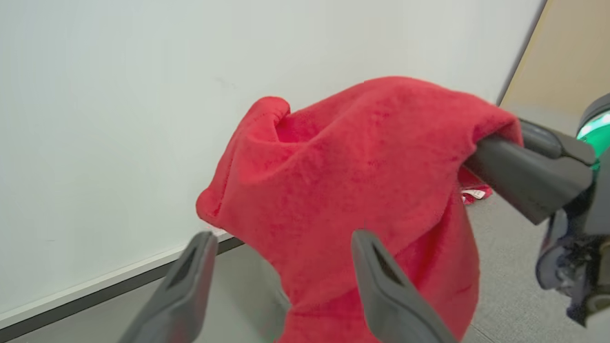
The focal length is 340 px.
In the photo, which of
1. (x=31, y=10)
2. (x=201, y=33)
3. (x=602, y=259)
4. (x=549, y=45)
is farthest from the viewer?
(x=549, y=45)

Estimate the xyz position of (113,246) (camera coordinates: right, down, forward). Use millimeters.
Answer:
(-389, 150, 636)

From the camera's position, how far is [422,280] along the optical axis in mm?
158

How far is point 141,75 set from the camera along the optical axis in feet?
1.803

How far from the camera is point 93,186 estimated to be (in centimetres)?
56.4

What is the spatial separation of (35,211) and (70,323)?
275 mm

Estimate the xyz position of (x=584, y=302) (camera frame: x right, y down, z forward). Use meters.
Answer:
(0.111, 0.052, 0.133)

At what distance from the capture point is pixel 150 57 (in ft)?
1.807

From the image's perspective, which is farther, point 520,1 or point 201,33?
point 520,1

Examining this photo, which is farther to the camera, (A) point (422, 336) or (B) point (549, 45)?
(B) point (549, 45)

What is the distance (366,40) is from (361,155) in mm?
801

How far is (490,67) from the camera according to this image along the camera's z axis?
55.80 inches

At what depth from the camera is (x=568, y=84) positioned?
1.190 m

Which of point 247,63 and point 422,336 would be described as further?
point 247,63

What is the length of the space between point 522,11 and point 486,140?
4.970 ft

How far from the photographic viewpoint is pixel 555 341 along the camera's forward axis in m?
0.363

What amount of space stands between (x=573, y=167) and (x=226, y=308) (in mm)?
712

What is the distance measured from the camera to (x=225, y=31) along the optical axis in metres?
0.621

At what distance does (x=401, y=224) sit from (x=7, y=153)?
57.1 centimetres

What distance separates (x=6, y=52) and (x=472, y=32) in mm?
1265

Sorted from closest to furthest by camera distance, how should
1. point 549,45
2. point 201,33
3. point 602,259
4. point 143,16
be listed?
point 602,259 → point 143,16 → point 201,33 → point 549,45

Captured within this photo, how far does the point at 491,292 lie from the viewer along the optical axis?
0.408 metres

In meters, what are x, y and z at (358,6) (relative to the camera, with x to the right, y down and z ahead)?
(0.119, -0.371, 0.818)
